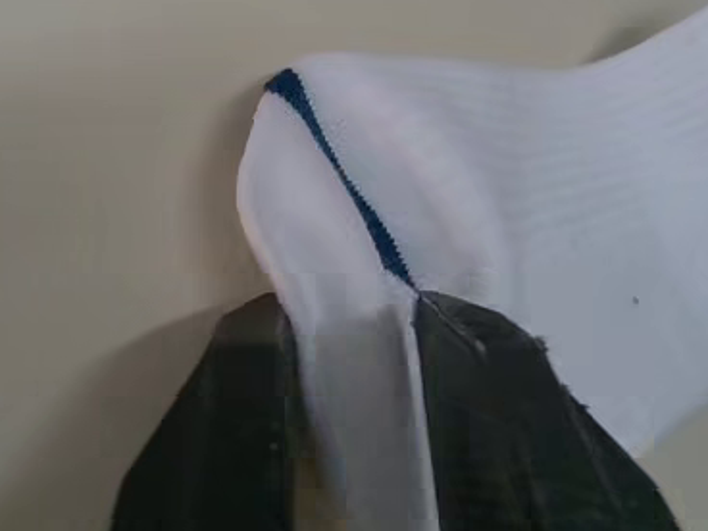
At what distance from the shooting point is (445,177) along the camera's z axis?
116mm

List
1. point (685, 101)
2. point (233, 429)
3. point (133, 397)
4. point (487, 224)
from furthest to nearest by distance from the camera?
point (685, 101) > point (487, 224) > point (133, 397) > point (233, 429)

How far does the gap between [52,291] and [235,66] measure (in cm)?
4.7

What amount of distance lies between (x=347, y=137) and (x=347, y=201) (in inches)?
0.42

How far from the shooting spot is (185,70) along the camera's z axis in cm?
10.9

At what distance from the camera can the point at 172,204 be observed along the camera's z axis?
0.335 feet

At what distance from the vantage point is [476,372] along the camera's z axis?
0.252ft

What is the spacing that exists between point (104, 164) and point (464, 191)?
5.3 cm

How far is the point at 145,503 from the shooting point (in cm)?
6.3

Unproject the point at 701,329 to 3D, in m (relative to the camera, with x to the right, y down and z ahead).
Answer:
(0.067, 0.012, 0.151)

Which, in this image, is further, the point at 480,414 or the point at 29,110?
the point at 29,110

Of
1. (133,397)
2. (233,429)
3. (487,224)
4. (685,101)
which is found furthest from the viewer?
(685,101)

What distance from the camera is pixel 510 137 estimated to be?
0.131 m

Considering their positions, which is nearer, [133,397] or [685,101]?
[133,397]

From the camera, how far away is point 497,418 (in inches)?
2.79

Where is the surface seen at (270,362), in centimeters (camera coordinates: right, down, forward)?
(-0.9, 1.0, 7.8)

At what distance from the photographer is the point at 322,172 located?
0.105m

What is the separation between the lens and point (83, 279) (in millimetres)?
92

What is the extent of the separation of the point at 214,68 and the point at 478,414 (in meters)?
0.068

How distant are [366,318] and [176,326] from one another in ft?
0.081

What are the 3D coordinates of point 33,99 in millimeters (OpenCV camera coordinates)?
(-42, -22, 94)

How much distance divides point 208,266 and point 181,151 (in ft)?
0.057

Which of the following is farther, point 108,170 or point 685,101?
point 685,101
